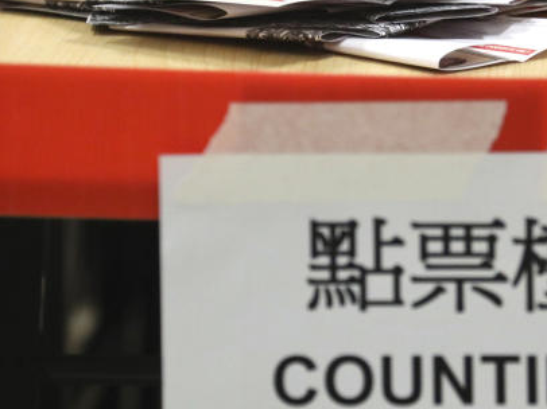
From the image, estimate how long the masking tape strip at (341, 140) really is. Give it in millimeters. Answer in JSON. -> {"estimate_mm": 140}
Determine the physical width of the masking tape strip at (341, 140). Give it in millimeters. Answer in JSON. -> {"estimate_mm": 41}
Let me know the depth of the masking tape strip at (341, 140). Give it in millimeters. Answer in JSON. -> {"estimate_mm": 1015}
